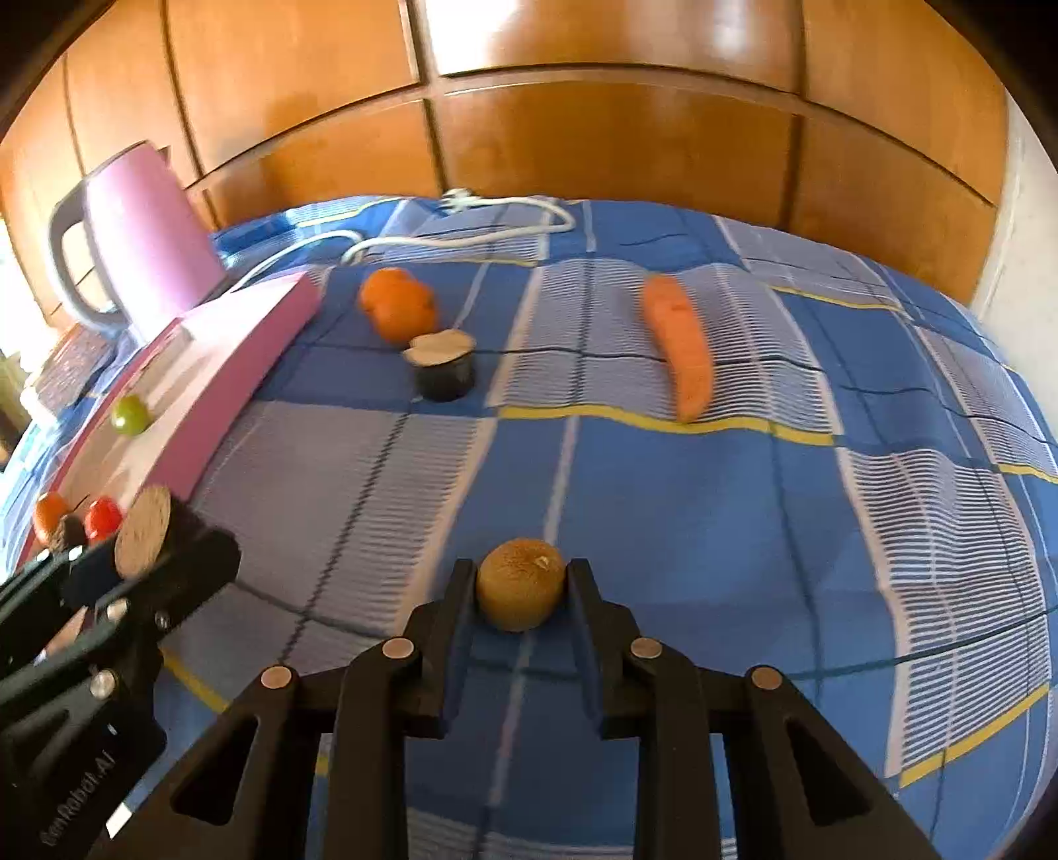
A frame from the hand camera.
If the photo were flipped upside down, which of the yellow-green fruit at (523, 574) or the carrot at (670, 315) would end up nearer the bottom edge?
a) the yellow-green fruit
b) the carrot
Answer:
b
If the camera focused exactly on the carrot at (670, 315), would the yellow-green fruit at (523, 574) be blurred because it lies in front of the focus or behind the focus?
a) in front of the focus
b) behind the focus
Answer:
a
